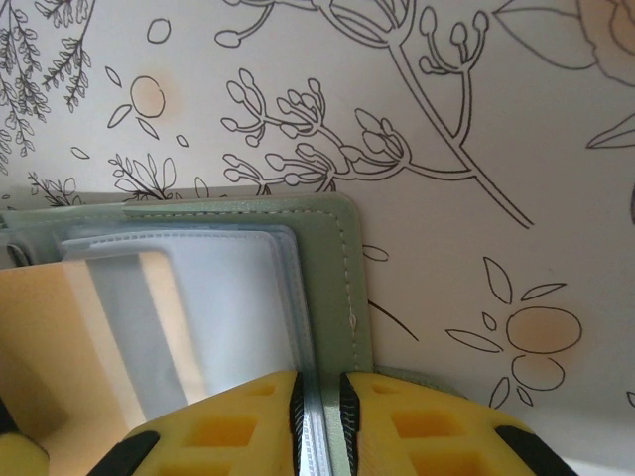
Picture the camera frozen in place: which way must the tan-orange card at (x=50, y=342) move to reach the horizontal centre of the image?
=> right
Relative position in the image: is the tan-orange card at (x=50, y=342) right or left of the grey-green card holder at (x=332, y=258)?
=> left
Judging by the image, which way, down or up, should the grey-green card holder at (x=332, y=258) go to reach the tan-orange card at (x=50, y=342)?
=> down
